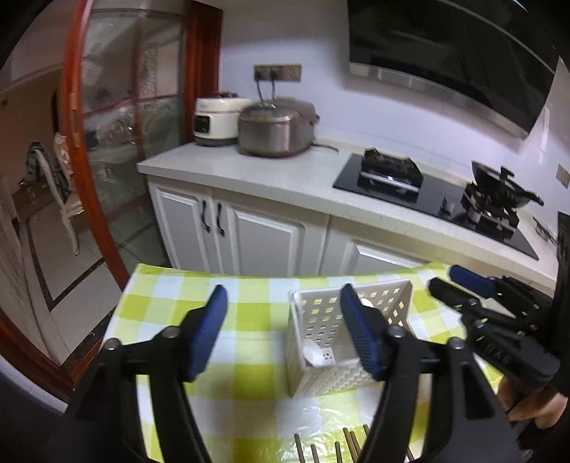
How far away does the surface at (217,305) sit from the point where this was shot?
11 cm.
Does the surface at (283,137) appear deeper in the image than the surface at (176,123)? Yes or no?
No.
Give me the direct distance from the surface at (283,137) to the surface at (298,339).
68 cm.
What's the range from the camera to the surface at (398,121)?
80 cm.
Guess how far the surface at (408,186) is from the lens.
61 cm.
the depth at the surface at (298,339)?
17 cm.
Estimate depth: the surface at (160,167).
69 cm.
